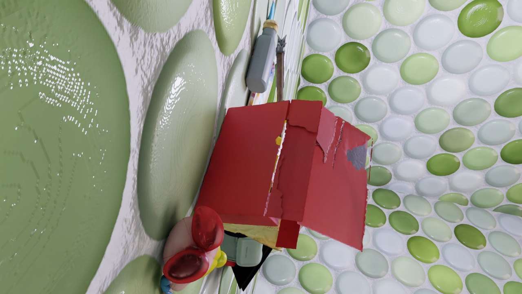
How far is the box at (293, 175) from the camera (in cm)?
60.1
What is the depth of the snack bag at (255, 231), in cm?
75.0
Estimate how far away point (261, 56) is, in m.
0.81
